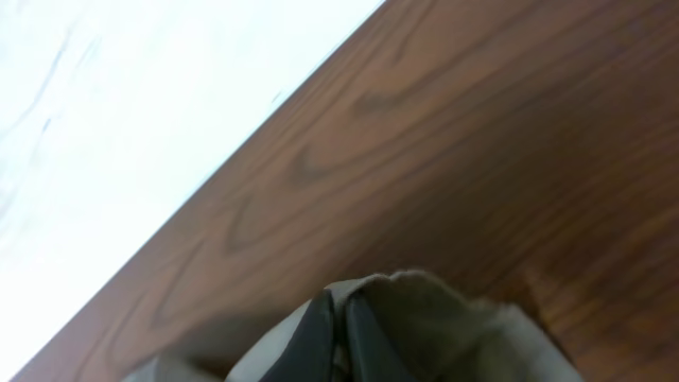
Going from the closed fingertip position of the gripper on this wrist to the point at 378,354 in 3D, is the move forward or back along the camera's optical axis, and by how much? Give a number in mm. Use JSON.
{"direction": "back", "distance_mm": 35}

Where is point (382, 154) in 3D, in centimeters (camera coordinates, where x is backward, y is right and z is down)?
(-23.2, 3.1, -2.4)

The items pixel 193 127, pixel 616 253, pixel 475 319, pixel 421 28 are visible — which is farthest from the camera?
pixel 193 127

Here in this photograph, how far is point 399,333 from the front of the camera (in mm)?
183

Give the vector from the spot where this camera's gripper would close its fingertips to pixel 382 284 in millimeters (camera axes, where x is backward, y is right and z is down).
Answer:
(-107, 27, 21)

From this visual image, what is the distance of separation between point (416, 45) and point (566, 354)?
0.662ft

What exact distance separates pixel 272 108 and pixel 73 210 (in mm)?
234

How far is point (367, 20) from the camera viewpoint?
283mm

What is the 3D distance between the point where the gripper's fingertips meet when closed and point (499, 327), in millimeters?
100

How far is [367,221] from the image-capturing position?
0.224 m

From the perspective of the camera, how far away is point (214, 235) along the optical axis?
331mm

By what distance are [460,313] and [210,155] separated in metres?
0.278

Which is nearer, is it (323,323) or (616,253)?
(323,323)

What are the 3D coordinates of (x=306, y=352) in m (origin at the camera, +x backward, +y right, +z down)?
(-0.061, -0.005, 0.029)

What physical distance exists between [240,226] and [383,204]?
148mm

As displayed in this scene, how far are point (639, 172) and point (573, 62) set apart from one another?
0.065 m

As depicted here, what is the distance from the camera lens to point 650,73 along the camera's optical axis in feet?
0.496

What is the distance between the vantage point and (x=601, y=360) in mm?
134

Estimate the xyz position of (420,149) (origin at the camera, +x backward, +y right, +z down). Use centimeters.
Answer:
(-21.5, 5.3, -2.5)

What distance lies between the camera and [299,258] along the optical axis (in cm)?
25.2

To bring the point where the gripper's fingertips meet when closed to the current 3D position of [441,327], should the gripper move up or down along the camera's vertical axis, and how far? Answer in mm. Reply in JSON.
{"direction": "down", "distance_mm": 34}

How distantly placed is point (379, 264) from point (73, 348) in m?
0.498

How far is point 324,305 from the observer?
8.2cm

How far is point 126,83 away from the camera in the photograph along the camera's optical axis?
0.268 metres

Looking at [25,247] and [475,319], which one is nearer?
[475,319]

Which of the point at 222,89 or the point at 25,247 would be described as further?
the point at 25,247

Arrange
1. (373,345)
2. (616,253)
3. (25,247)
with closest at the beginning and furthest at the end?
(373,345), (616,253), (25,247)
